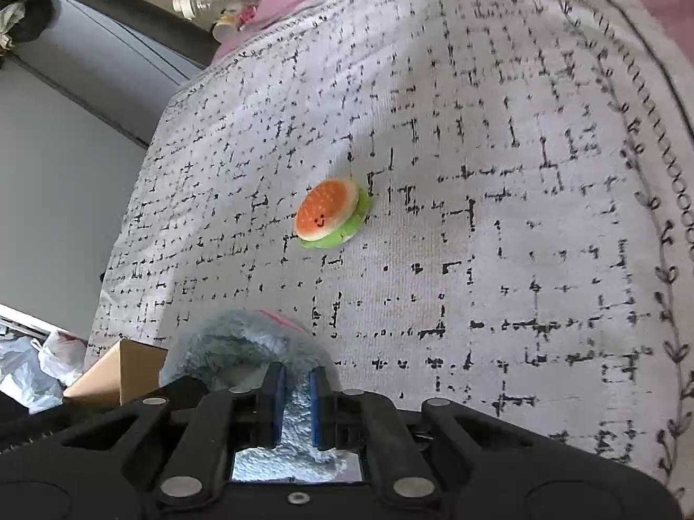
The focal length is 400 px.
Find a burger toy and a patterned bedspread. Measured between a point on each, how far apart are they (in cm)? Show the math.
Burger toy: pixel (332, 211), depth ≈ 28.2 cm
Patterned bedspread: pixel (515, 116), depth ≈ 24.5 cm
Offset in the image plane ≈ 15.4 cm
Depth offset = 28.2 − 24.5 = 3.7 cm
Distance = √(offset in the image plane² + depth offset²) = √(15.4² + 3.7²) = 15.8 cm
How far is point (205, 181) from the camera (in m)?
0.512
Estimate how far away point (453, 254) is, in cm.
24.2
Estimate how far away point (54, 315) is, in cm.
132.2
